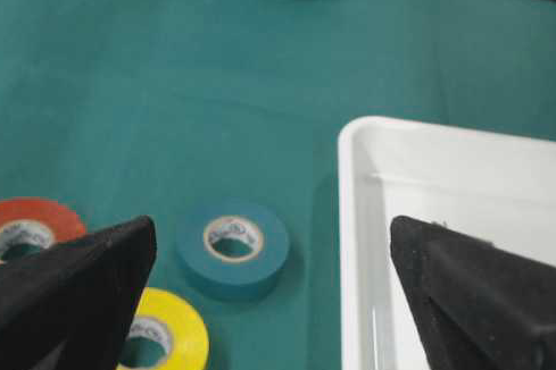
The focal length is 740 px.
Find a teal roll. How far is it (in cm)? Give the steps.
Position in the image: (232, 242)
Opposite edges: (177, 250), (288, 250)
Span in the image = 288 - 177 = 111 px
Physical span ≈ 6.7 cm
Distance from the camera = focal length * physical span / span in the image = 740 * 6.7 / 111 = 44.7 cm
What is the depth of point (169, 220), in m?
0.48
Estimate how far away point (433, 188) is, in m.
0.54
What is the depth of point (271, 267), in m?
0.44
